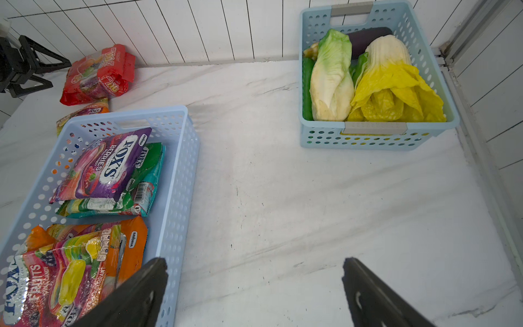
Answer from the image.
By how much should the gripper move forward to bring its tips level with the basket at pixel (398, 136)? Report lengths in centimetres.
Approx. 20.9 centimetres.
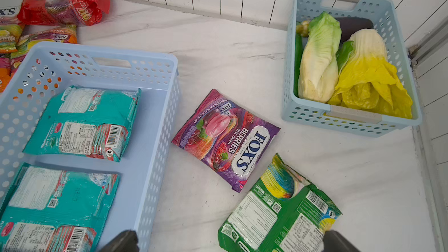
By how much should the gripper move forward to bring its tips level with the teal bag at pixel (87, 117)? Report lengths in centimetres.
Approx. 24.5 centimetres.
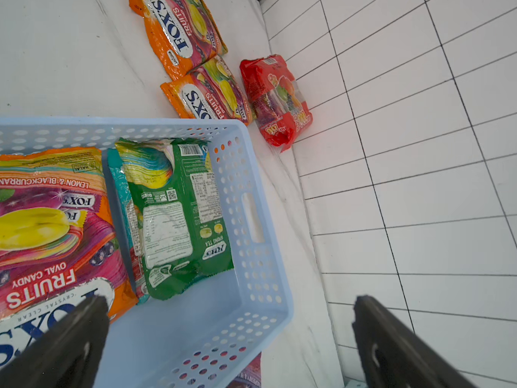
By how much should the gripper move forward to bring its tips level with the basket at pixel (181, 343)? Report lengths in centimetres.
Approx. 12.1 centimetres.
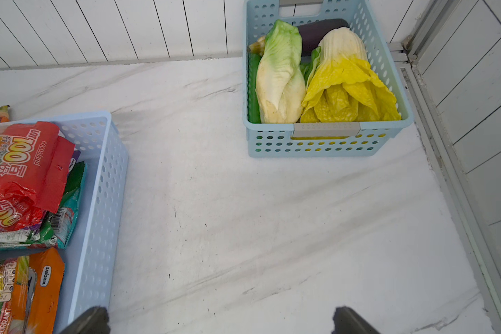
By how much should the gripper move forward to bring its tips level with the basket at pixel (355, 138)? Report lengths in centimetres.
Approx. 25.0 centimetres.
